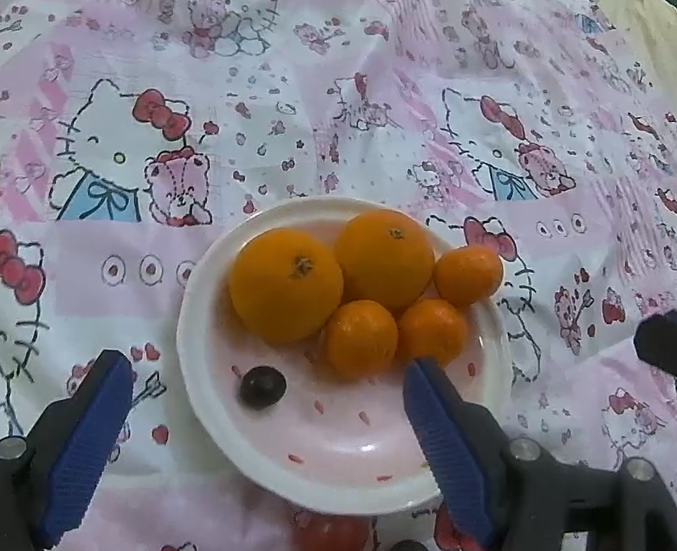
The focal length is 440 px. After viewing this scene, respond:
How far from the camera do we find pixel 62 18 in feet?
0.885

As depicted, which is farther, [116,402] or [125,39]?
[125,39]

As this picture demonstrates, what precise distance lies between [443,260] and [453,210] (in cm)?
8.3

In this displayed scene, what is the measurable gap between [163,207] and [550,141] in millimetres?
368

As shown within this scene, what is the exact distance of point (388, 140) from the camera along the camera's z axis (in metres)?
0.351

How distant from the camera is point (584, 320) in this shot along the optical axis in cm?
32.3

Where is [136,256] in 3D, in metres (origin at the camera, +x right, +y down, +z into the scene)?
(-0.116, -0.010, 0.236)

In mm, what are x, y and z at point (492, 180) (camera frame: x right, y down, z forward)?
(135, -79, 360)

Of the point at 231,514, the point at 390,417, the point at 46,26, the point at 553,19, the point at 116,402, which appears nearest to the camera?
the point at 116,402

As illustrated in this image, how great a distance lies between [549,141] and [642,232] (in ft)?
0.446

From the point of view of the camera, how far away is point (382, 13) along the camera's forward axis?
40.4 centimetres

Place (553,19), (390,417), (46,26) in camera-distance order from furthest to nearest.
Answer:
(553,19)
(46,26)
(390,417)

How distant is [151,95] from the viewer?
0.296 meters

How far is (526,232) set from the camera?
0.336 meters

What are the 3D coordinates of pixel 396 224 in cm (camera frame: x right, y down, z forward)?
(3.4, -2.9, 25.6)

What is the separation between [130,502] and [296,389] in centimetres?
11.1

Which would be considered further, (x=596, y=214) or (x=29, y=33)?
(x=596, y=214)

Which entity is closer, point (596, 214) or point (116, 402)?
point (116, 402)

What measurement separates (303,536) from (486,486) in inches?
6.37

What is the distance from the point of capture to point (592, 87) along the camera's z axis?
51.4 centimetres

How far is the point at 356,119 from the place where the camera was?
0.348 m

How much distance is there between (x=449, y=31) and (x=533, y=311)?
329mm

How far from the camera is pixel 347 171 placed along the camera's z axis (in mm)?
329
